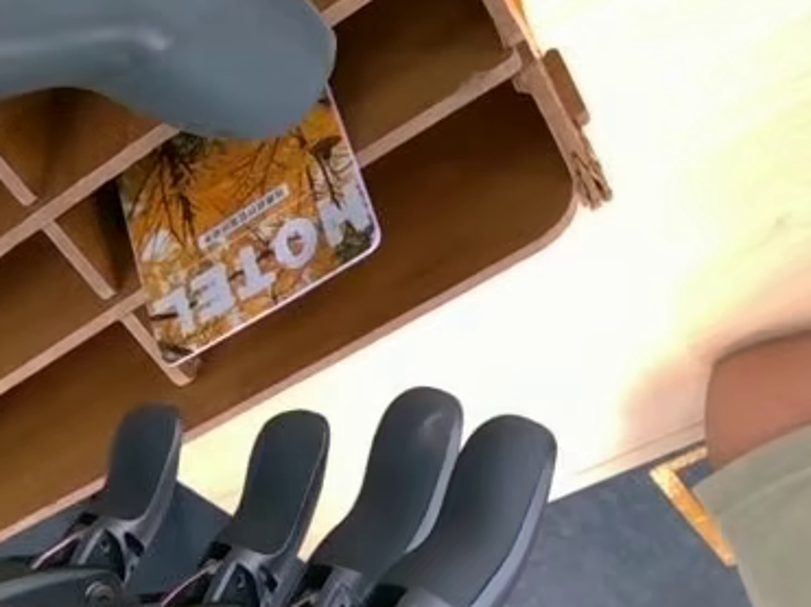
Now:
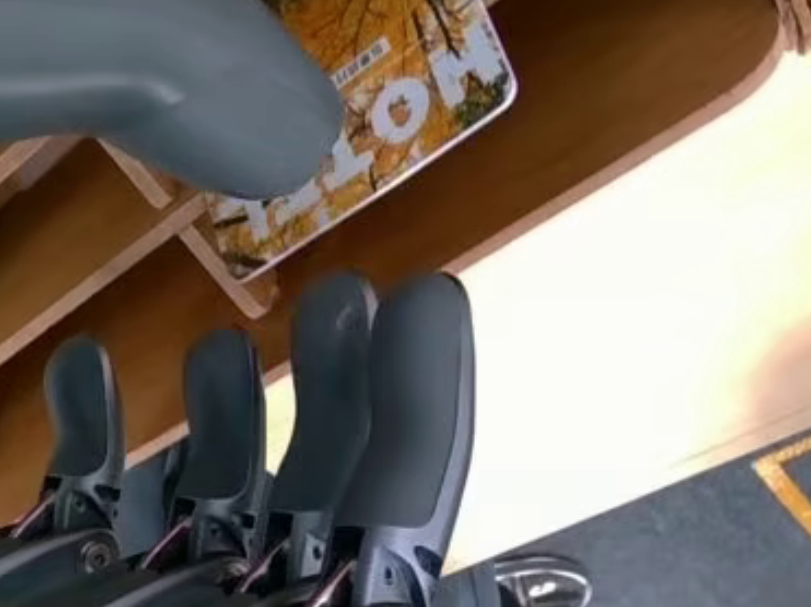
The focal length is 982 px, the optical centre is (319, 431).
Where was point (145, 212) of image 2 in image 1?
[93, 300]
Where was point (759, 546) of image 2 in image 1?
[656, 549]
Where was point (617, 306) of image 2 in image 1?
[499, 348]
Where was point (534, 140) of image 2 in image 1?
[402, 257]
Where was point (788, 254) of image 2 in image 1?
[642, 307]
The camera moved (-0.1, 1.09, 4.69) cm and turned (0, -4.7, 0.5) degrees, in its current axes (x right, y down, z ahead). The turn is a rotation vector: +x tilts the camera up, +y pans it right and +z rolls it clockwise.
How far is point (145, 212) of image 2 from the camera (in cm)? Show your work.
Match in image 1: (93, 300)
Lens distortion: small
With the camera's turn undone = (93, 300) rotated by (0, 4.7, -0.5) degrees = (175, 304)
Disparity in y = 304 - 212 = 92 px
Pixels from centre = 304 - 431 = -127 px
Depth = (focal length * move down - pixels from centre * move ahead) / disparity = (982 * 1.09 - (-127) * 4.69) / 92 = (1070.38 - (-595.63)) / 92 = 1666.01 / 92 = 18.1 cm
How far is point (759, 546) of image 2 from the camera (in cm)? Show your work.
Match in image 1: (656, 549)
Lens distortion: small
With the camera's turn undone = (656, 549) rotated by (0, 4.7, -0.5) degrees = (750, 549)
Disparity in x = 750 - 759 = -9 px, too small to triangulate
Depth by eye: about 210.3 cm
